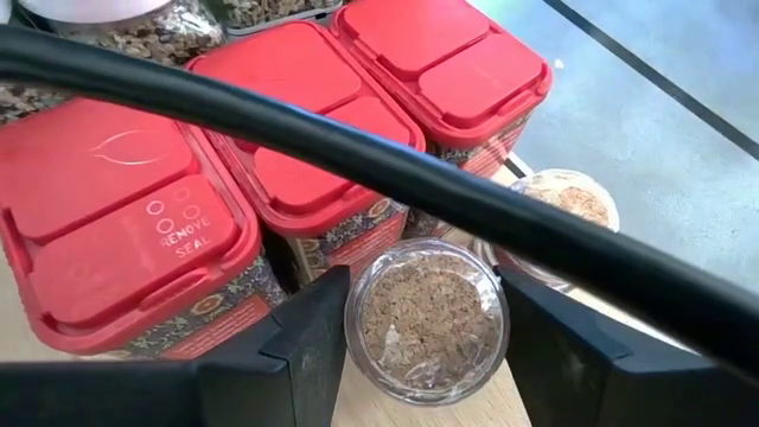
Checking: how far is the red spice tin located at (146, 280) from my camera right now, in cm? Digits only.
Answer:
8
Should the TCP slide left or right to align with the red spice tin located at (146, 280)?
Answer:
left
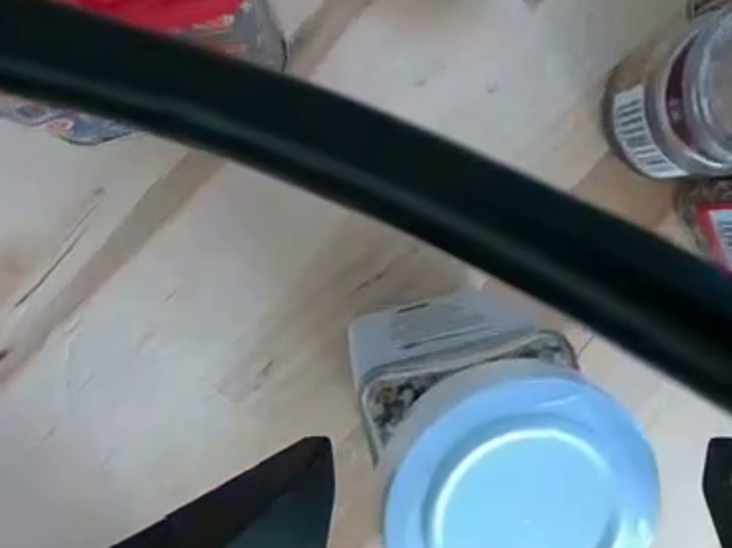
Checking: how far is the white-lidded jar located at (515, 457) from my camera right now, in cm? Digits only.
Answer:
10
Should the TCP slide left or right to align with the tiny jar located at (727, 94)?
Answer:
right
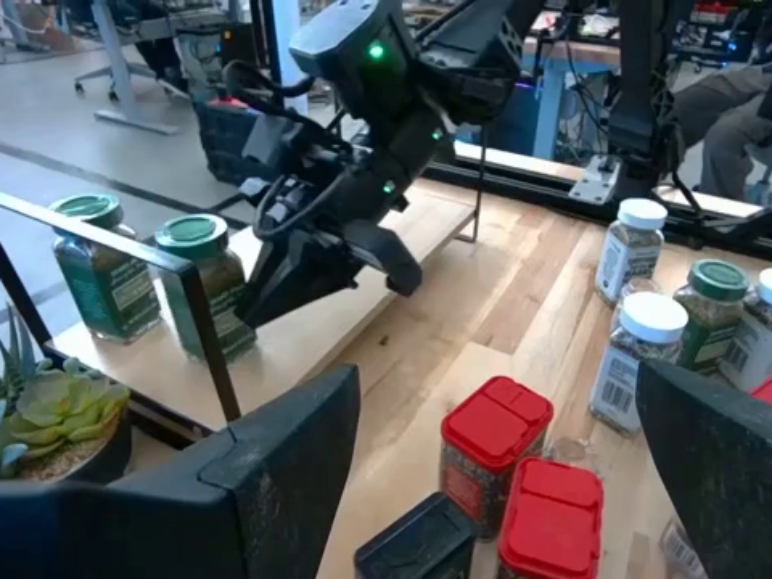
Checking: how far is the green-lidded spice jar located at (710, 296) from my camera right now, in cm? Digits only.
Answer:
42
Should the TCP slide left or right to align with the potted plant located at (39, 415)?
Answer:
left
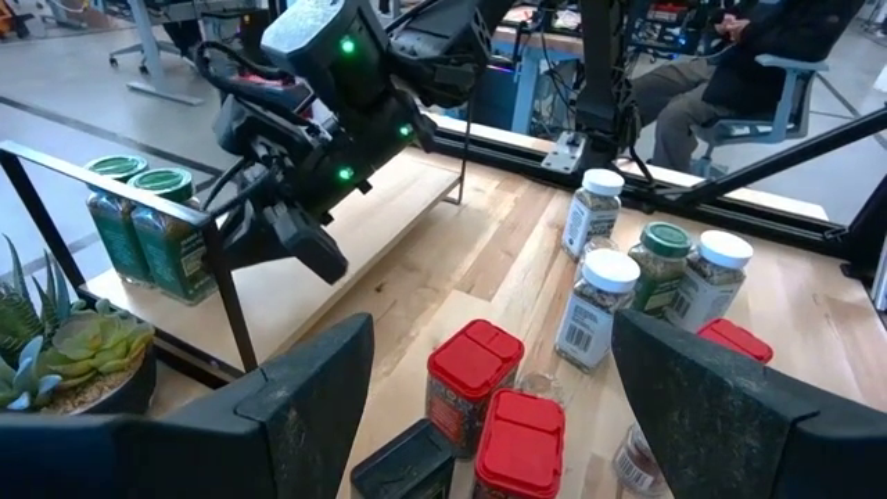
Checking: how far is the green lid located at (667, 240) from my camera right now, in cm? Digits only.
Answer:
42
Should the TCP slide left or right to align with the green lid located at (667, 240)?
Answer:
right
